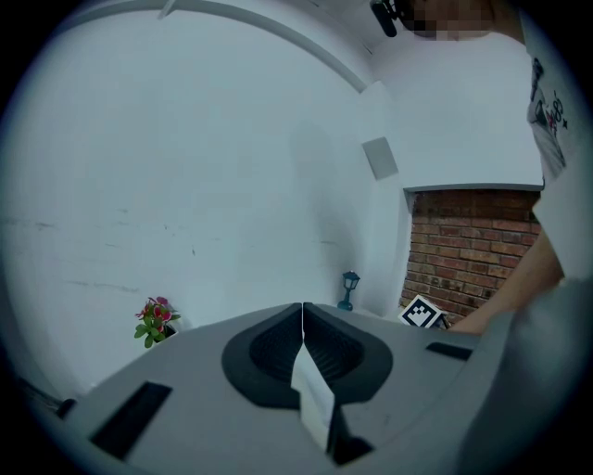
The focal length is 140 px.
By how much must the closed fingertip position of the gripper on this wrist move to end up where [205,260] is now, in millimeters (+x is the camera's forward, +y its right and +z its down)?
(229, -267, 13)

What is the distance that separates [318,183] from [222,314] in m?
0.574

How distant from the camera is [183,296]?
0.306 meters

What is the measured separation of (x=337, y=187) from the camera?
0.598 metres

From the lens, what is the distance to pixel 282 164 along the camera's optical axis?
0.445m

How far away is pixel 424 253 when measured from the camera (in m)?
0.668

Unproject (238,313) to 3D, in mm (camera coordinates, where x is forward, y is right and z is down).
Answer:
(395, -195, 248)

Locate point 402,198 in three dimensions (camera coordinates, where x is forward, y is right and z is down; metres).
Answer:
(0.685, 0.593, -0.213)

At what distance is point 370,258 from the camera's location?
776mm

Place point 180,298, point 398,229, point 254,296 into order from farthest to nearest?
point 398,229 → point 254,296 → point 180,298

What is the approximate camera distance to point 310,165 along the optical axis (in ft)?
1.675

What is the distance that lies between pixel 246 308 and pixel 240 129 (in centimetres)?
57.0

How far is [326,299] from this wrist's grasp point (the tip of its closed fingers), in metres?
0.565

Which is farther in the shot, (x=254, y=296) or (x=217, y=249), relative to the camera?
(x=254, y=296)

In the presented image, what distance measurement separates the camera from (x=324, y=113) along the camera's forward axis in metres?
0.529

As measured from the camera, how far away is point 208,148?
0.313m

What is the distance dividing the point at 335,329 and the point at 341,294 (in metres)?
0.674

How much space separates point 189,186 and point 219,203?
3.64 inches

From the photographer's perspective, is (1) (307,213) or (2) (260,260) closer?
(2) (260,260)

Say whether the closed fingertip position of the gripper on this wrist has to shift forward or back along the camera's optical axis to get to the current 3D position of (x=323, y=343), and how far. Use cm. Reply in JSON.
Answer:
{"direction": "back", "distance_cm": 3.3}

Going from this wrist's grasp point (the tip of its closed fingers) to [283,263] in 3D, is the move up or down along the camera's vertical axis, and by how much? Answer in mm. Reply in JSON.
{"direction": "down", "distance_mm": 44}

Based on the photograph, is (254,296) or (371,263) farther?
(371,263)

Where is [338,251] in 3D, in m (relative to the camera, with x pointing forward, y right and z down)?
(0.627, 0.180, 0.073)

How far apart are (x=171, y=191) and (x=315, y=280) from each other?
571 mm

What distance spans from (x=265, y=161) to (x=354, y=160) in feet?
1.619

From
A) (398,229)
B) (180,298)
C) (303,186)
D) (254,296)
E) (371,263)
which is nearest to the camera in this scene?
(180,298)

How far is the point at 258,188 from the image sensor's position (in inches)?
16.14
